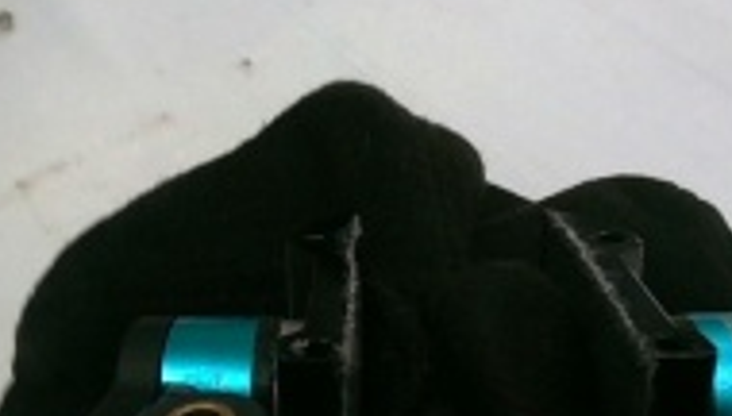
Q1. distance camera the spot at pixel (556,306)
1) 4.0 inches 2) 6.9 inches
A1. 1

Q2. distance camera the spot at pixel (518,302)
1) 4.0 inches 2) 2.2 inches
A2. 1

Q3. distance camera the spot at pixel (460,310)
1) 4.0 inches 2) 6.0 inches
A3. 1

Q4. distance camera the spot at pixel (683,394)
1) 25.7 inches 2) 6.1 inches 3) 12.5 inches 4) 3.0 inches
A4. 4

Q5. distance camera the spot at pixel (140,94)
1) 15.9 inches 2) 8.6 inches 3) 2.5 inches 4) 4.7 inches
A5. 1

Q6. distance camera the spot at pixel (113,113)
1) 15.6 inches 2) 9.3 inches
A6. 1

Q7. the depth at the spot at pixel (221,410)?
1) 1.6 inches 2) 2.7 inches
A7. 2

